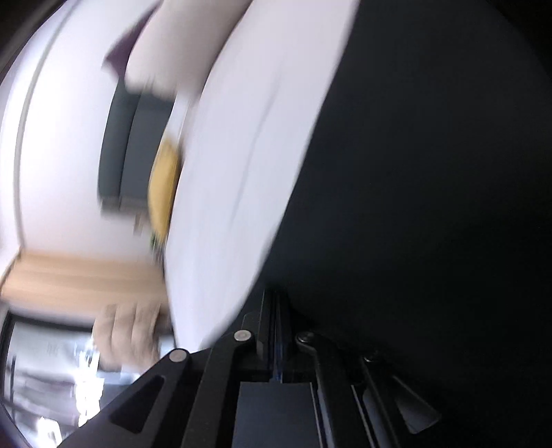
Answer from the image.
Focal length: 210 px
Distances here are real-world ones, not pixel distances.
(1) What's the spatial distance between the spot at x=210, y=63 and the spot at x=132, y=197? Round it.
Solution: 59in
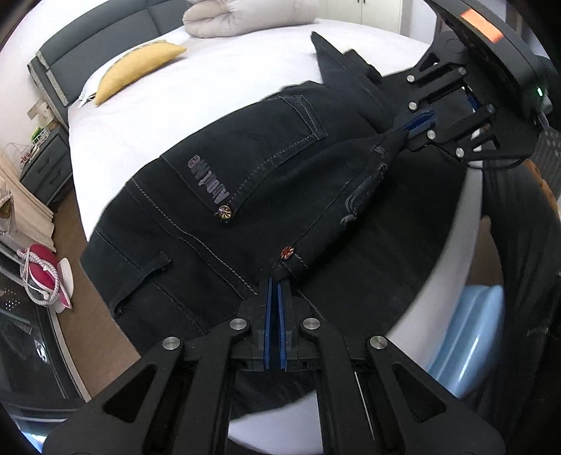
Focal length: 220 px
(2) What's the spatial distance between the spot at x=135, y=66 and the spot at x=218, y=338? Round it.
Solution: 43in
